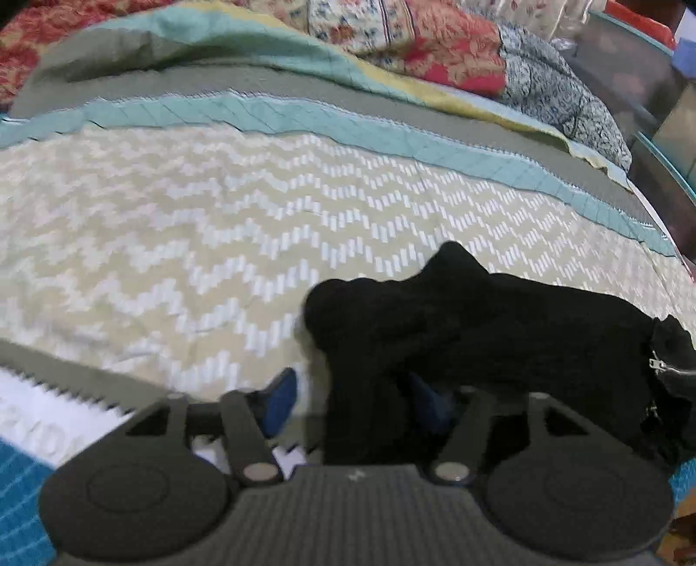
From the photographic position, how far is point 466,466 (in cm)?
6.1

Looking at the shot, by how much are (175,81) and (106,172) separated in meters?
0.24

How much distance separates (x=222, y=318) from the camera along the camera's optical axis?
16.8 centimetres

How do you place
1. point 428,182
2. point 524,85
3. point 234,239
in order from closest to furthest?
point 234,239, point 428,182, point 524,85

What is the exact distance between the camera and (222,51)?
35.9cm

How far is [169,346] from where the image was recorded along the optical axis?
0.477 feet

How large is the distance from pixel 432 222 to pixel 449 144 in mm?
180

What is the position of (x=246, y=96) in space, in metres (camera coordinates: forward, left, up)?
(0.329, 0.136, 0.252)

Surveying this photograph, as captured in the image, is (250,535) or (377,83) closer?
(250,535)

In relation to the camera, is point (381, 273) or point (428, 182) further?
point (428, 182)

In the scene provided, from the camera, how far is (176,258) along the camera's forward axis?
0.18 metres

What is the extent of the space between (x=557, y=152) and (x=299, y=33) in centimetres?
51.7

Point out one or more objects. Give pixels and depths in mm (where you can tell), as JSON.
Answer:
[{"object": "black pants", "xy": [500, 331]}, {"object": "zigzag-patterned bedspread", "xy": [217, 226], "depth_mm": 203}]

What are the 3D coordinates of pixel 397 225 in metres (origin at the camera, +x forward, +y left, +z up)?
(0.256, -0.033, 0.059)

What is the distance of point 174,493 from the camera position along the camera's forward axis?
0.05m

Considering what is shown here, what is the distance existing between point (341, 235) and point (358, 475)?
0.631 feet

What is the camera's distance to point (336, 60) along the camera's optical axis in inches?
15.06

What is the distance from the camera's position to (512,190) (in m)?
0.34
